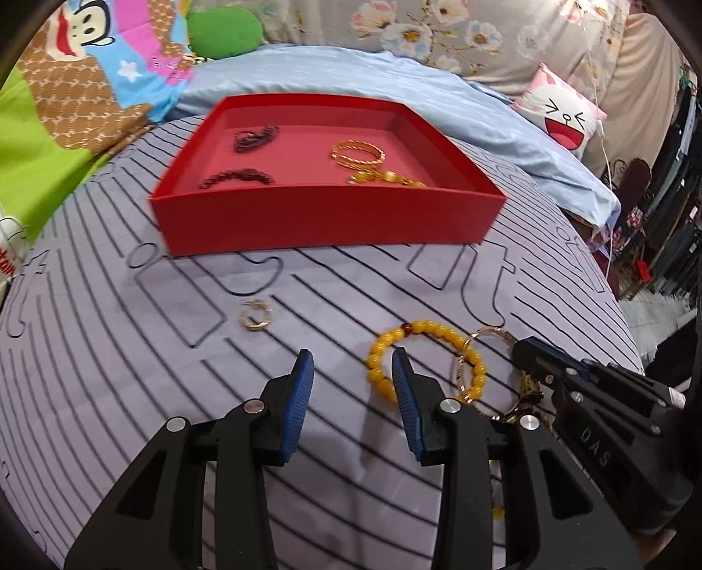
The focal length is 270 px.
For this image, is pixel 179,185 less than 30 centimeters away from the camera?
yes
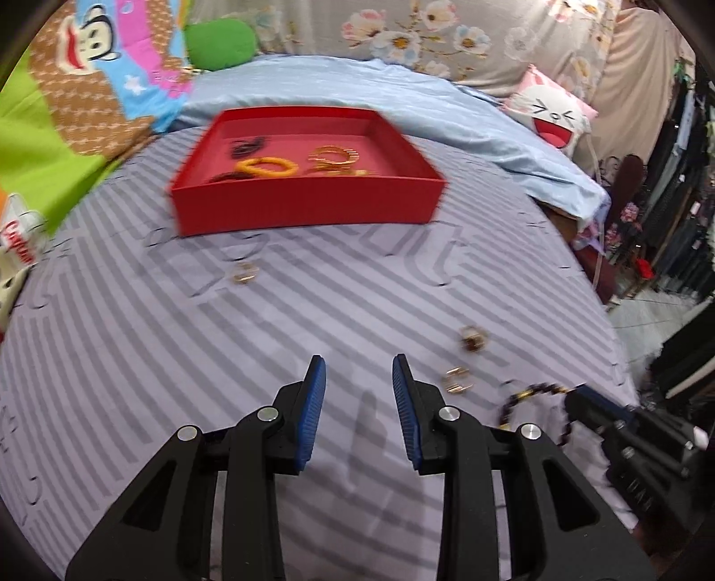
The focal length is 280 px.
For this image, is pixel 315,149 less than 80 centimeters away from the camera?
yes
